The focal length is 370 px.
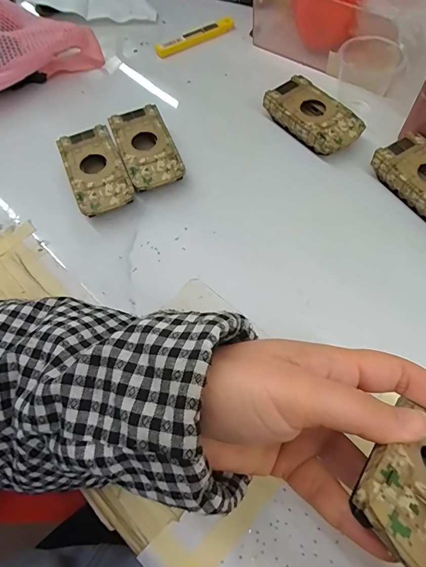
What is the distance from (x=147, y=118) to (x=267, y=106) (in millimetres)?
120

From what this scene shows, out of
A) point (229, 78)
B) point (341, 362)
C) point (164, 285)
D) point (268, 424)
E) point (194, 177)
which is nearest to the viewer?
point (268, 424)

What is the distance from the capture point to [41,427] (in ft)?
0.552

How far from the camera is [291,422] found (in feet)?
0.479

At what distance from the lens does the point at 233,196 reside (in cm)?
33.4

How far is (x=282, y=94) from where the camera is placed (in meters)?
0.361

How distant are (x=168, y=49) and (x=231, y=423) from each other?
1.451 feet

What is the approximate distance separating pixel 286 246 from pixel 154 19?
36.4 centimetres

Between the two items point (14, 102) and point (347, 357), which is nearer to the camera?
point (347, 357)

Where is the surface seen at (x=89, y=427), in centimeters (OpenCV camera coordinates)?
(-5.4, 6.3, 15.9)

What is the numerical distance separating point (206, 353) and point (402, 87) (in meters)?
0.380

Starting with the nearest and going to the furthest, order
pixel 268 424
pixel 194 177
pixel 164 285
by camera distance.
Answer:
pixel 268 424 < pixel 164 285 < pixel 194 177

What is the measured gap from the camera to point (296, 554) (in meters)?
0.217

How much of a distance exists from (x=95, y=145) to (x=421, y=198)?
0.290 meters

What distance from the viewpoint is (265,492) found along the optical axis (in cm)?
23.2

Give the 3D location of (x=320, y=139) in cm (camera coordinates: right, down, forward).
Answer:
(9.9, -13.3, 33.6)

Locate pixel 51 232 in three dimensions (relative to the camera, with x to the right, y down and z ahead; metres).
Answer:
(-0.258, -0.082, 0.583)

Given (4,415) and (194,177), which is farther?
(194,177)

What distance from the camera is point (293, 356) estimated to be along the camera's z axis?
169mm

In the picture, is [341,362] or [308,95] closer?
[341,362]

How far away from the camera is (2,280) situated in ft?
1.016

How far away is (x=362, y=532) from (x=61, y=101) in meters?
0.499

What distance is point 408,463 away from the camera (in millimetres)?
145
